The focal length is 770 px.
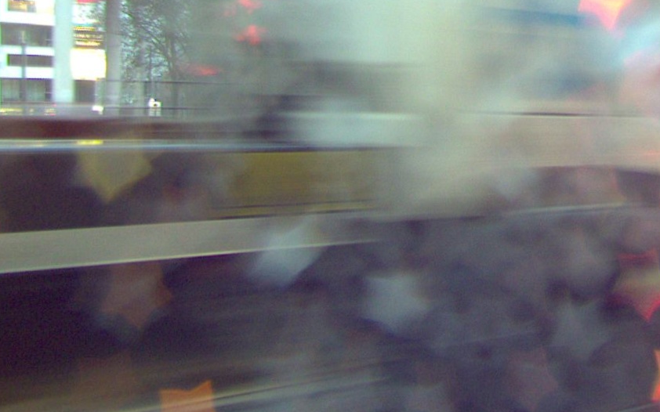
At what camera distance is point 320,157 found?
1.92m

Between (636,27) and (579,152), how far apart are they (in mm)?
291

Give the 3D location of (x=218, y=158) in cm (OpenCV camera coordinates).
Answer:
(-27, -12, 200)

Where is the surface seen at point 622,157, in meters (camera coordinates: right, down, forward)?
(0.63, -0.10, 1.59)

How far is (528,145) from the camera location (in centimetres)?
149

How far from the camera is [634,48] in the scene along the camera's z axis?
160cm

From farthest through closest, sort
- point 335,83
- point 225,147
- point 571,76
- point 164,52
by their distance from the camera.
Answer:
point 164,52 > point 225,147 > point 335,83 > point 571,76

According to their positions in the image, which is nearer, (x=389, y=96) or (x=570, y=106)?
(x=389, y=96)

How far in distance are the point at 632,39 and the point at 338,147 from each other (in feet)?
2.27

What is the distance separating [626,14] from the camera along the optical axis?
60.4 inches

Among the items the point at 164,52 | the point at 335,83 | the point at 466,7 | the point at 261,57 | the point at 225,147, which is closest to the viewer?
the point at 466,7

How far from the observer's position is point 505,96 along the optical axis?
136 cm

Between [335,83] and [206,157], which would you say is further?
[206,157]

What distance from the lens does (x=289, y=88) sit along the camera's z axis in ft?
5.96

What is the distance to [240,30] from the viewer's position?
2224 mm

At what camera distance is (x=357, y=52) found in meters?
1.40

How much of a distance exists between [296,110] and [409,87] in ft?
1.63

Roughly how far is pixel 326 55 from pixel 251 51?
1.90 ft

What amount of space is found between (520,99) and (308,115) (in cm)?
47

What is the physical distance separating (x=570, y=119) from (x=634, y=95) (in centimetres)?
17

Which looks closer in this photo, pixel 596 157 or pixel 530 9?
pixel 530 9

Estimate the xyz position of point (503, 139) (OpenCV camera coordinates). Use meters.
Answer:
(0.33, -0.12, 1.43)

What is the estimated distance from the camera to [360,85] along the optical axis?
4.62ft
